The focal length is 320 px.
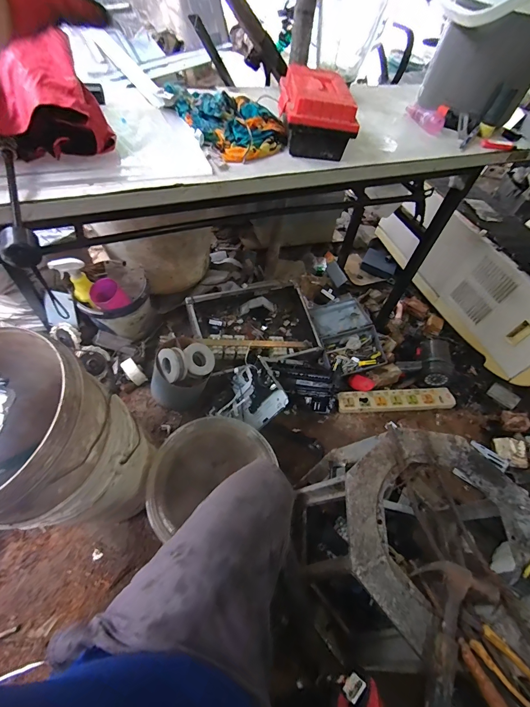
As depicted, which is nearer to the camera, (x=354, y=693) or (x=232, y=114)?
(x=354, y=693)

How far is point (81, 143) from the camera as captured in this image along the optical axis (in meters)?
0.496

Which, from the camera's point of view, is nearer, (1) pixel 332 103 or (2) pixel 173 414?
(1) pixel 332 103

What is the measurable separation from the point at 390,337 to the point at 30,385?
3.686 feet

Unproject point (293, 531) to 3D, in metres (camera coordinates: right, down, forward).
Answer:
(0.077, 0.476, 0.866)

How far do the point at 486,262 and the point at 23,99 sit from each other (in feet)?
4.195

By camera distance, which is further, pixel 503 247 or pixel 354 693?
pixel 503 247

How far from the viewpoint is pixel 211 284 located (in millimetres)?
1296

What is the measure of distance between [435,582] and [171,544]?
45.3 centimetres

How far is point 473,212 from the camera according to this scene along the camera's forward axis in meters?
1.186

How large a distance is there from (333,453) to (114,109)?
98.9cm

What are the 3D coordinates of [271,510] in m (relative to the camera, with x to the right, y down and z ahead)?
(0.010, 0.234, 0.484)

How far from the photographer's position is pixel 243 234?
154.4 cm

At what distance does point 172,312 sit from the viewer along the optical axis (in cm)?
125.8

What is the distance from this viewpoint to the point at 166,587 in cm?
41.9

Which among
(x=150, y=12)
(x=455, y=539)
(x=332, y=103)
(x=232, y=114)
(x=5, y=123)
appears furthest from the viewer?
(x=150, y=12)

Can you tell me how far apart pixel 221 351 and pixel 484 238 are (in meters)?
0.979

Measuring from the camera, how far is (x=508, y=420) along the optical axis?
111.5 cm

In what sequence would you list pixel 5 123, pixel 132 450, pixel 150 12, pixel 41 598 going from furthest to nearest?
pixel 150 12
pixel 41 598
pixel 132 450
pixel 5 123

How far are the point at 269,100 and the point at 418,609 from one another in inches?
39.13

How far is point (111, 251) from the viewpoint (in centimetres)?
103.8

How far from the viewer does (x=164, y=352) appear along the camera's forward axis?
88.8cm

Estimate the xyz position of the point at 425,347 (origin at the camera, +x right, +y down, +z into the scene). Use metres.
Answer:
(0.579, -0.020, 1.171)
